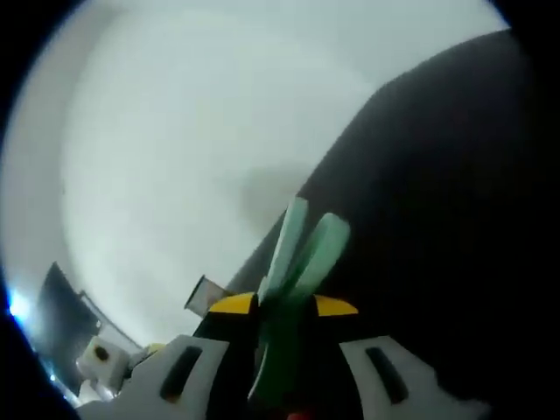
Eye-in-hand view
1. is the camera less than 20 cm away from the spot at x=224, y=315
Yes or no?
Yes
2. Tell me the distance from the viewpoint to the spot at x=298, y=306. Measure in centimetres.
Roughly 9.6 cm.
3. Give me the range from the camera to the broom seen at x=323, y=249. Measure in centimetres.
8.5 cm from the camera.
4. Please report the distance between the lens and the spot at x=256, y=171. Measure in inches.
Roughly 21.0 in from the viewpoint.
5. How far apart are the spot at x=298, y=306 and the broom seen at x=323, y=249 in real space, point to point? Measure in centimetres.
I get 3.9 cm.
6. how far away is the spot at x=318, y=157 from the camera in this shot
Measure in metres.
It's about 0.508 m away.
